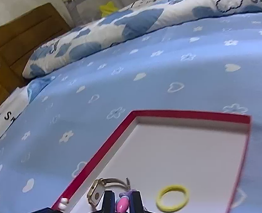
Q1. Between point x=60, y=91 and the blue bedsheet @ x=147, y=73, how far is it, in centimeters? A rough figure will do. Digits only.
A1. 42

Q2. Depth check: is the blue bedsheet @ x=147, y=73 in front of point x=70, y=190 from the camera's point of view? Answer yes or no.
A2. no

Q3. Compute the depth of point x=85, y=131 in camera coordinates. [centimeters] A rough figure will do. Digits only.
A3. 42

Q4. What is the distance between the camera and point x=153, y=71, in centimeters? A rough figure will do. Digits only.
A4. 52

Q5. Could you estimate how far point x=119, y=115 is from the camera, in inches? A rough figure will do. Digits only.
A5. 16

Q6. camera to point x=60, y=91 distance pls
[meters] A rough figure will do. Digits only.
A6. 0.77

